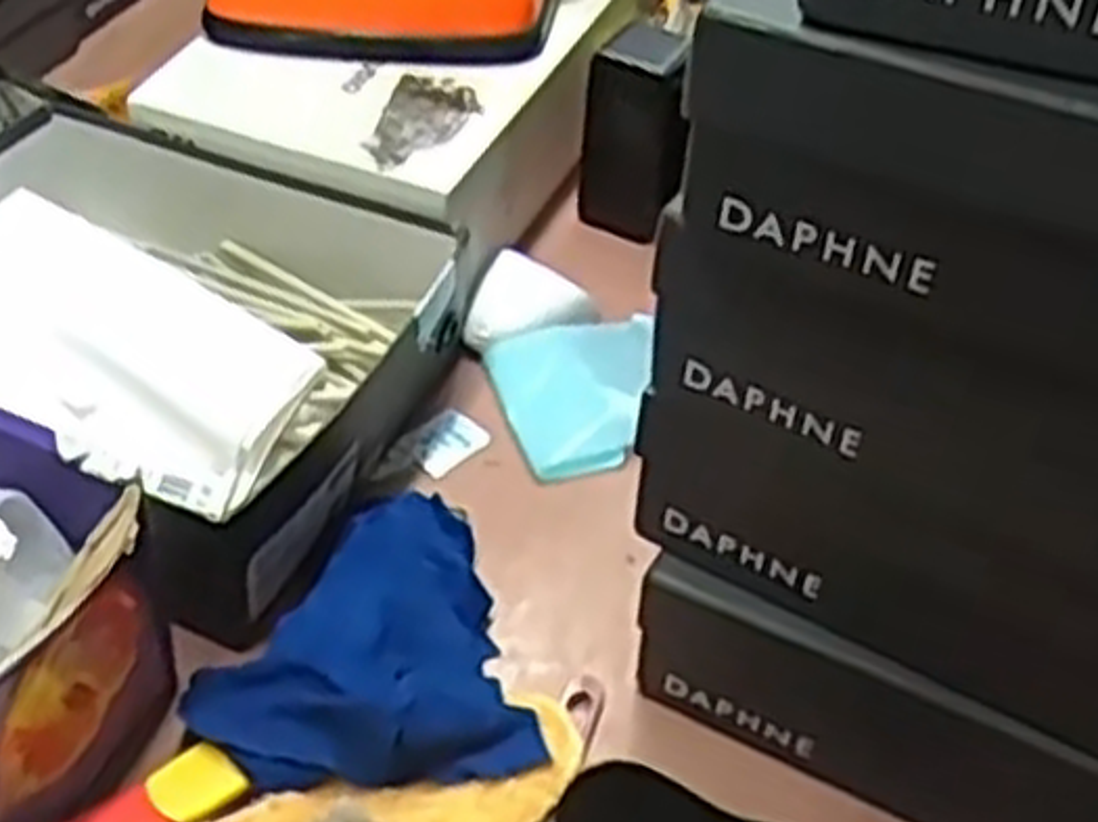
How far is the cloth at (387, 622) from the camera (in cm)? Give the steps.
Endpoints: (179, 715), (535, 715)
Actual size ~ 17.6 cm
Size in pixels = 535 - 179 = 356 px
Focal length ~ 1480 px
Distance from the camera = focal length * actual size / size in pixels = 1480 * 17.6 / 356 = 73.2 cm
